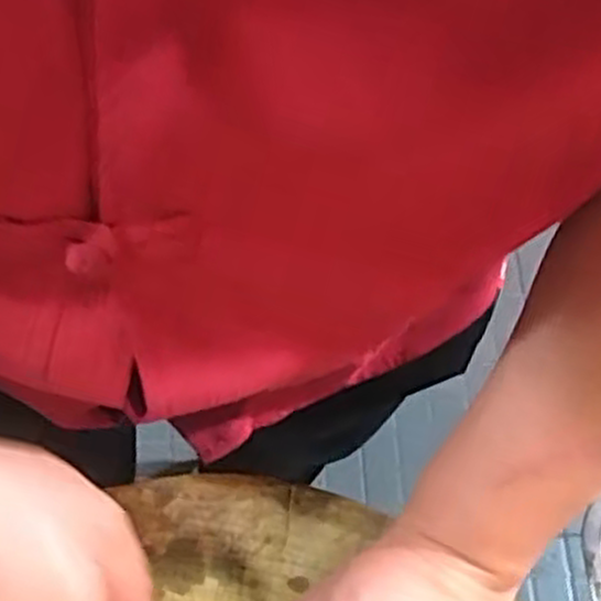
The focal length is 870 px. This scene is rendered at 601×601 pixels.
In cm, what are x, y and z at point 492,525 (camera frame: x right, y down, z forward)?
(7.8, 9.1, 34.1)

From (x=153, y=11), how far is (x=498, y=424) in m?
0.211

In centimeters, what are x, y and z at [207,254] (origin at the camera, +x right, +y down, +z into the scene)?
(-2.9, -1.3, 28.1)

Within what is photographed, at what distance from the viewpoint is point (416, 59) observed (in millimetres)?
231

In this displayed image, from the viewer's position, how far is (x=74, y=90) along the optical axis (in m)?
0.231

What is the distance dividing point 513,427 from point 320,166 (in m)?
0.145

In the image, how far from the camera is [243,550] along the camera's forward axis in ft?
1.369

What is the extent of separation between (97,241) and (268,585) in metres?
0.220

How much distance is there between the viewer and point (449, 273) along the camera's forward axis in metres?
0.319

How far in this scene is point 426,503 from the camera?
36.7 centimetres

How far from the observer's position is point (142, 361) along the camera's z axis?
29.6 centimetres

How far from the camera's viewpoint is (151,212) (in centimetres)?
26.5

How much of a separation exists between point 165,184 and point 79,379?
85mm

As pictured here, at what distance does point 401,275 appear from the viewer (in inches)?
12.19

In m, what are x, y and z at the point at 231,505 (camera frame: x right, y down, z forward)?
(-0.035, 0.104, 0.427)

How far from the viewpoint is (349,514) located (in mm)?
423
